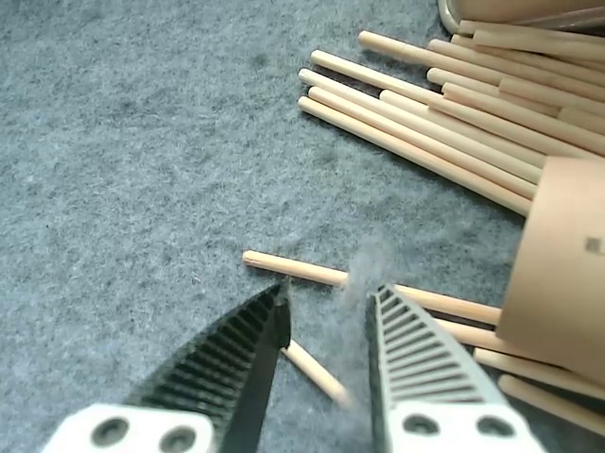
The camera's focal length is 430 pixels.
1. Which is at less depth: the loose wooden chopstick located at column 302, row 269 or the surface at column 173, row 419?
a. the surface at column 173, row 419
b. the loose wooden chopstick located at column 302, row 269
a.
2. From this vantage point, how far off is the surface at column 418, row 437?
a. 71 millimetres
b. 36 millimetres
a.
3. The surface at column 525, row 335 or the surface at column 398, row 419, which one's closer?
a. the surface at column 525, row 335
b. the surface at column 398, row 419
b.
4. Find out if the surface at column 542, row 141 is farther than 340 millimetres from the camera
a. No
b. Yes
a.
5. Say the depth of the surface at column 196, row 123.
a. 122 millimetres
b. 47 millimetres
c. 76 millimetres
d. 196 millimetres
d.
6. the depth at the surface at column 343, row 313?
a. 157 millimetres
b. 106 millimetres
a.
7. What is the direct line distance between the loose wooden chopstick located at column 302, row 269 and the surface at column 542, row 141?
a. 96 millimetres
b. 181 millimetres
a.
8. Between the surface at column 398, row 419 and the surface at column 525, row 335, how far is it?
a. 19 millimetres
b. 11 millimetres
c. 53 millimetres
d. 32 millimetres
c.
